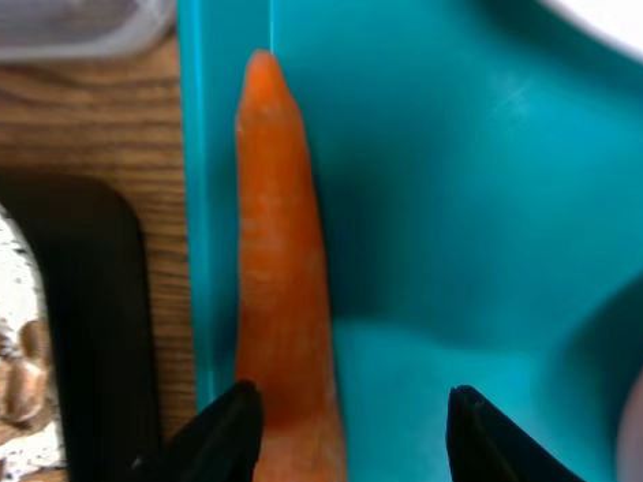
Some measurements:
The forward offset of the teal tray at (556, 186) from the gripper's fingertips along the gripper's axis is 3 centimetres.
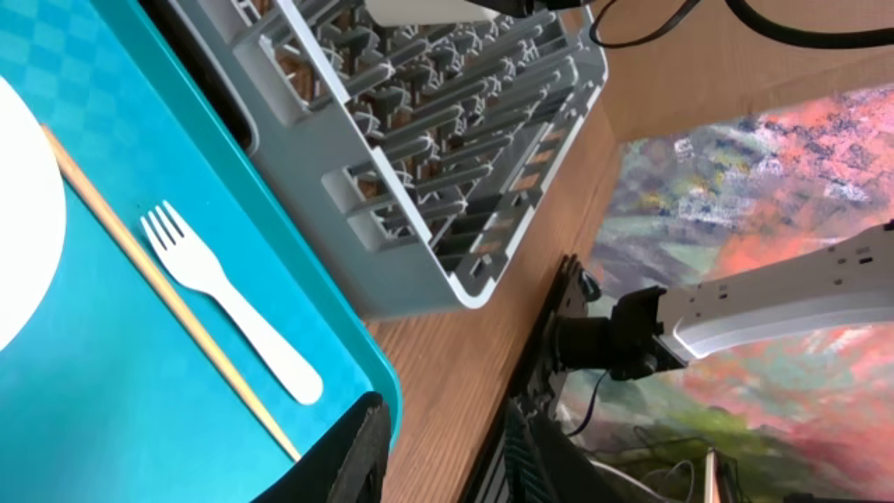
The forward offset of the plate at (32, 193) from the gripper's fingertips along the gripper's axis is 13 centimetres.
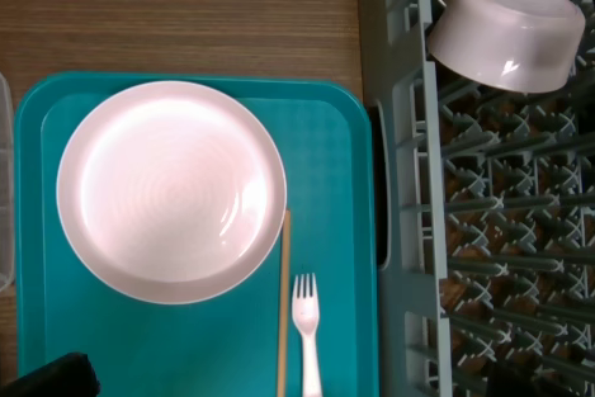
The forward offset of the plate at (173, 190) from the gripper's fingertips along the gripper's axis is 27 centimetres.
